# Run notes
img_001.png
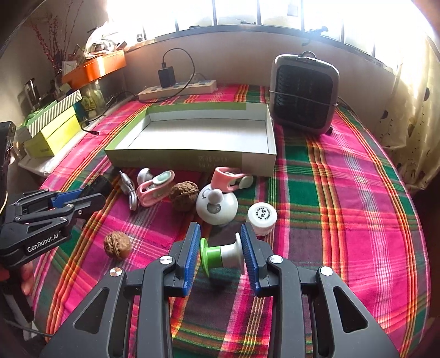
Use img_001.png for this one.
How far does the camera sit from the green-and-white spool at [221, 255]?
around 105 mm

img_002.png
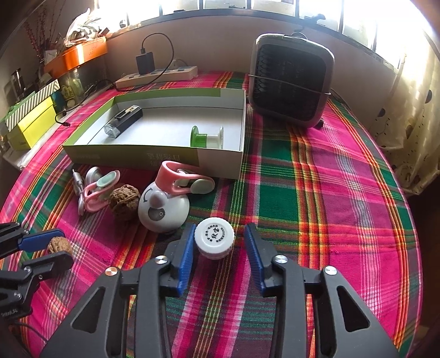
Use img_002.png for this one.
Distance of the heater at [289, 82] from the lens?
around 178 mm

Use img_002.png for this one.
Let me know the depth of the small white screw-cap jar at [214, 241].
around 106 mm

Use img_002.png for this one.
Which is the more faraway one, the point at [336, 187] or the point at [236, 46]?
the point at [236, 46]

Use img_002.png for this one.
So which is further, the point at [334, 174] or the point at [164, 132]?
the point at [164, 132]

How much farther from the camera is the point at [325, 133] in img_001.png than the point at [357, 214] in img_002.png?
135 mm

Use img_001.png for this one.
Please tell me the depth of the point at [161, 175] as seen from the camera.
around 181 mm

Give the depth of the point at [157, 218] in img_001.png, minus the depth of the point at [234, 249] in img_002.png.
51 mm

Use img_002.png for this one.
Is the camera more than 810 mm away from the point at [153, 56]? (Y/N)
N

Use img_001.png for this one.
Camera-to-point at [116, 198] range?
around 193 mm

